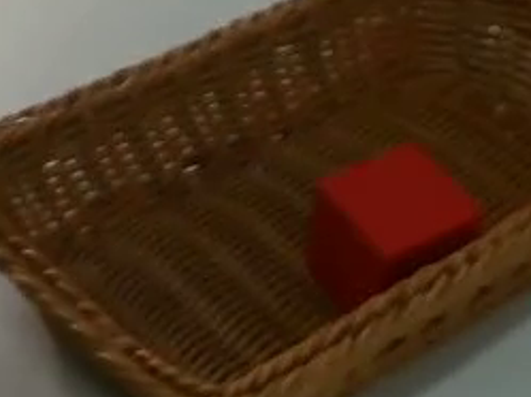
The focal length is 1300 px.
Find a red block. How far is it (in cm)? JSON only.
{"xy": [393, 214], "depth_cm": 49.3}
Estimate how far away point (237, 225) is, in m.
0.572
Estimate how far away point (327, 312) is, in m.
0.530
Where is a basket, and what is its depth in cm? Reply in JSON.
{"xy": [141, 199], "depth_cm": 57.7}
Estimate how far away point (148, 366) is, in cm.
44.0
